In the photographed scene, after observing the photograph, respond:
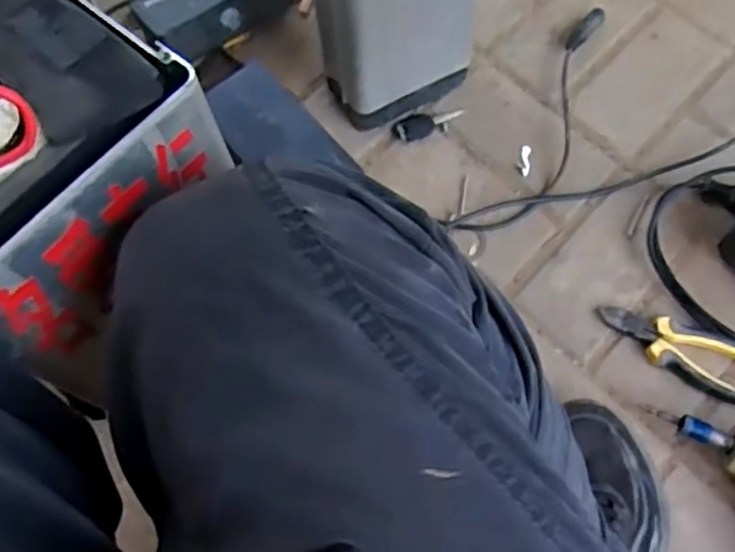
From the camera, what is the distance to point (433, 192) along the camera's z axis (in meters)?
0.69

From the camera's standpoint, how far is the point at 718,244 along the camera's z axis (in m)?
0.65

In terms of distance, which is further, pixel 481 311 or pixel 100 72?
pixel 481 311

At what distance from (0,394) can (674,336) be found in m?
0.54

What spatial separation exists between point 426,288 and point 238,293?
0.07 m

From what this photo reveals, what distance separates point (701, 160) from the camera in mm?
678

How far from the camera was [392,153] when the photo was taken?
71.2 cm

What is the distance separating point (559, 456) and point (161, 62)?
0.786ft

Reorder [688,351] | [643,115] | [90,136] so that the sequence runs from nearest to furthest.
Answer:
[90,136] → [688,351] → [643,115]

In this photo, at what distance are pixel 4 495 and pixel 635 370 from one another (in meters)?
0.54

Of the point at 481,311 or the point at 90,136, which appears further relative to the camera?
the point at 481,311

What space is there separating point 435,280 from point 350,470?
0.271ft

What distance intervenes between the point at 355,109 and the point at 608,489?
0.41m

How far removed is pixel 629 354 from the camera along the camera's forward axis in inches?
24.66

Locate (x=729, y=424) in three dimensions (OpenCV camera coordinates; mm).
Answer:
(325, 133, 606)

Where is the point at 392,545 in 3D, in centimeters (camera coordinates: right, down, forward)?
(0.8, 8.1, 21.0)

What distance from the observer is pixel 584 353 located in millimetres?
629

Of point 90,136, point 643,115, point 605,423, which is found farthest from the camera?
point 643,115

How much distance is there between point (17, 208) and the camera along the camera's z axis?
0.25 metres

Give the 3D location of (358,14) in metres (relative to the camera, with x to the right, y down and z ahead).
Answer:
(-0.007, -0.213, 0.567)

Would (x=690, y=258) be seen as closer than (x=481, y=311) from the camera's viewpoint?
No

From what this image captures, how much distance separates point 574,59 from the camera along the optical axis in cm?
73.8

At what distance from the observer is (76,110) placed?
26.1 cm
